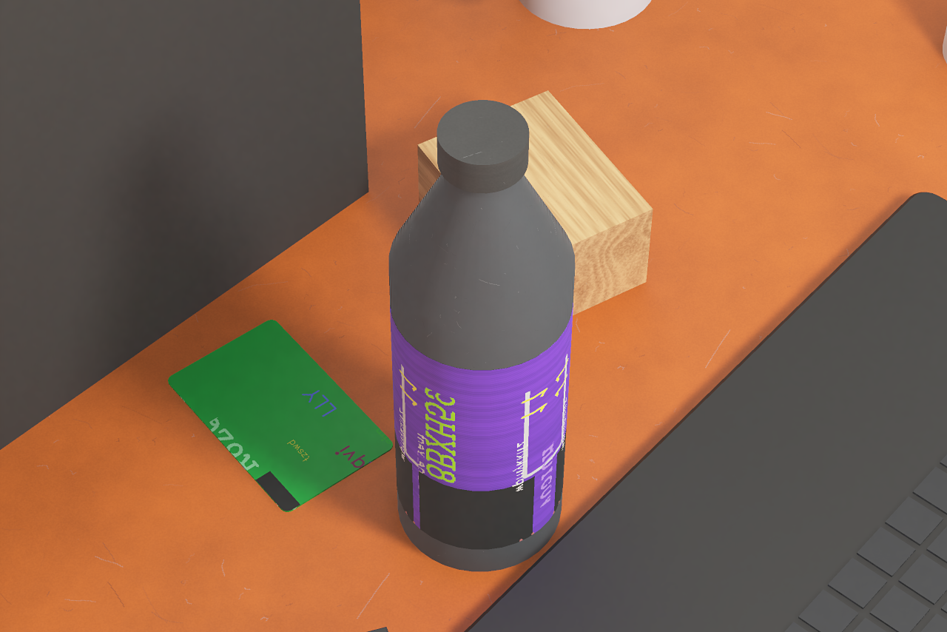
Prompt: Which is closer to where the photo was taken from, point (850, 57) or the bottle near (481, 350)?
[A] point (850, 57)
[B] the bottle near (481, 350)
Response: B

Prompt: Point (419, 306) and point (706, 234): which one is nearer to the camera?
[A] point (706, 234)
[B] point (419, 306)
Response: B

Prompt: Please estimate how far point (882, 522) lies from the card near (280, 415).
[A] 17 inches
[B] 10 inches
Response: B

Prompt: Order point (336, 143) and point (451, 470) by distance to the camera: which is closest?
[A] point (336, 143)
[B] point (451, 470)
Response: B

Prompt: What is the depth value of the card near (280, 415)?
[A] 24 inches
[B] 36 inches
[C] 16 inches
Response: B

